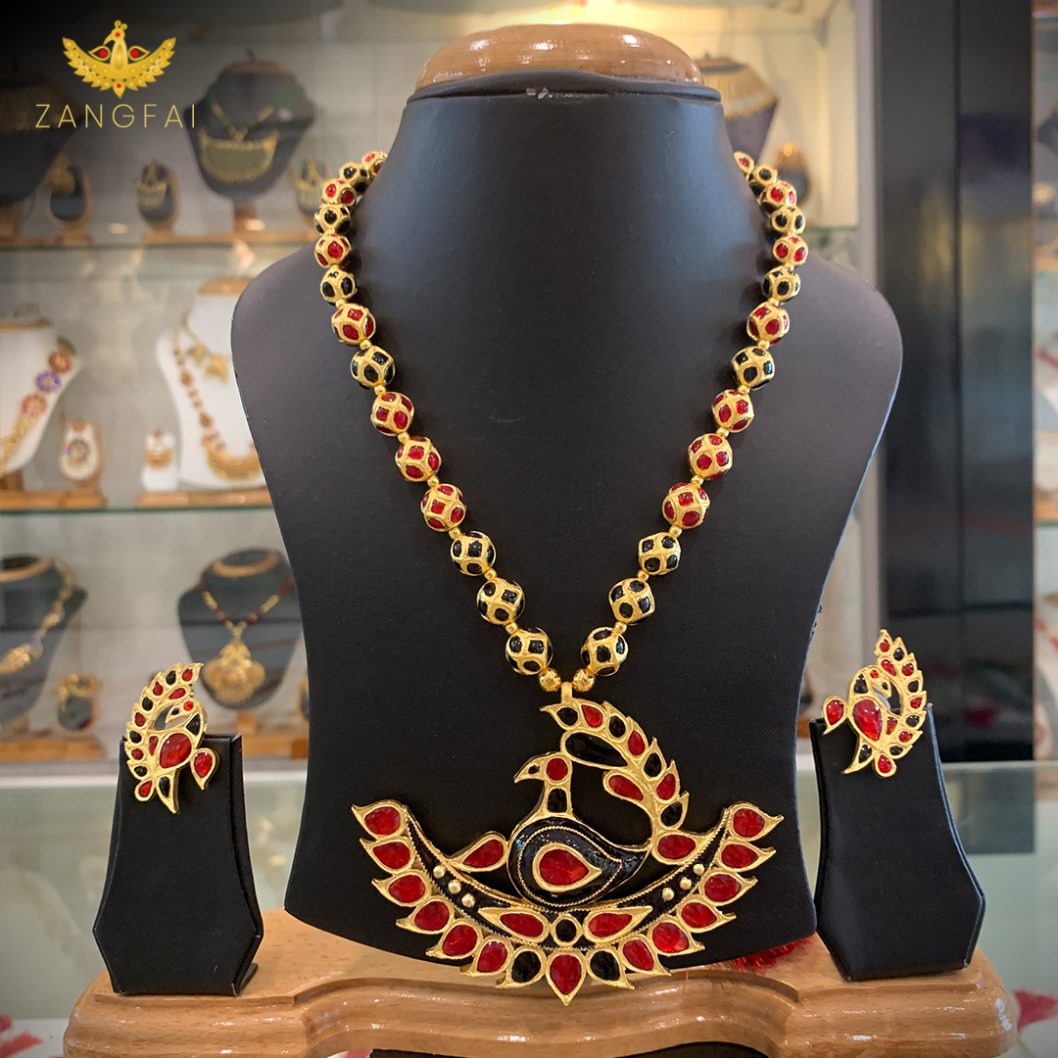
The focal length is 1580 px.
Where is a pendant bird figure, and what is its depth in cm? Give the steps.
Pixel: (571, 869)
Edges: (387, 897), (781, 821)
Size in pixels = √((781 − 387)² + (897 − 821)²) = 401 px
Actual size ≈ 10.7 cm
Depth = focal length × actual size / size in pixels = 1580 × 10.7 / 401 = 42.2 cm
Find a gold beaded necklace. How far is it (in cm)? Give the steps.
Pixel: (595, 736)
Edges: (379, 151), (576, 989)
Size in pixels = √((576 − 379)² + (989 − 151)²) = 861 px
Actual size ≈ 22.9 cm
Depth = focal length × actual size / size in pixels = 1580 × 22.9 / 861 = 42.0 cm
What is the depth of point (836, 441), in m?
0.434
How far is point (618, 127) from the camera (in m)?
0.433
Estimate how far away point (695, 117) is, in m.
0.441
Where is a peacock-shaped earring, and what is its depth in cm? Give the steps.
Pixel: (168, 737)
Edges: (162, 803), (174, 665)
Size in pixels = √((174 − 162)² + (803 − 665)²) = 139 px
Actual size ≈ 3.8 cm
Depth = focal length × actual size / size in pixels = 1580 × 3.8 / 139 = 43.2 cm
